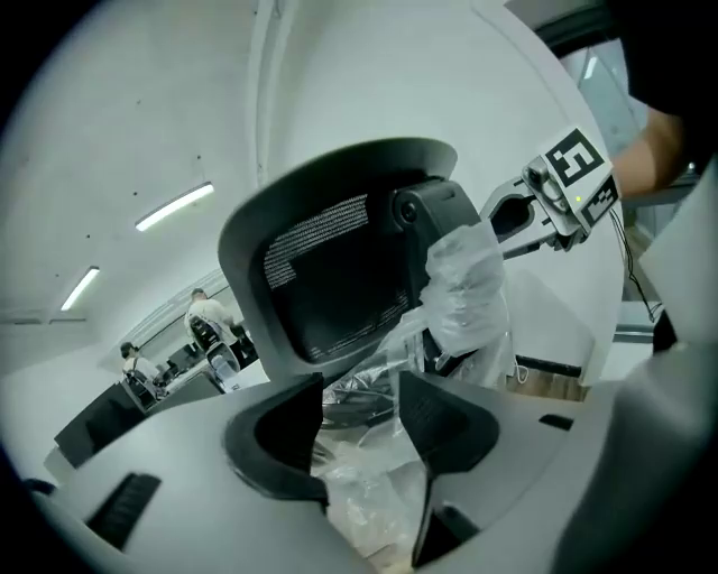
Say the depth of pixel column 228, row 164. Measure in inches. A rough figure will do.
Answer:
77 in
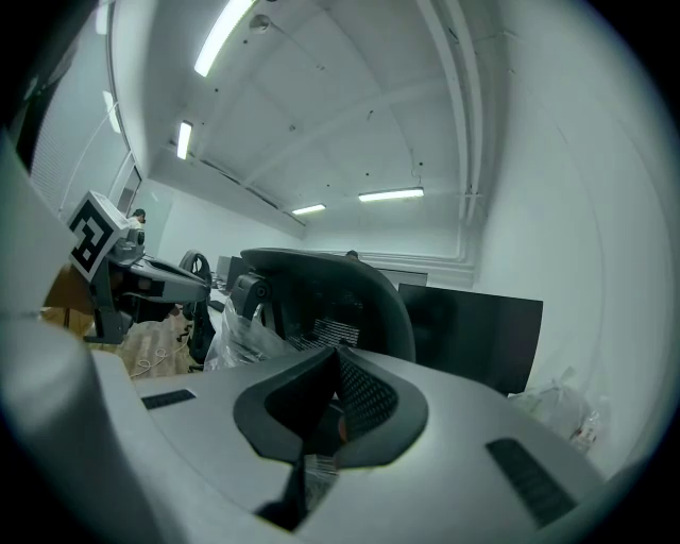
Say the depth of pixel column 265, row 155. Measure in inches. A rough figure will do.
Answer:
113 in
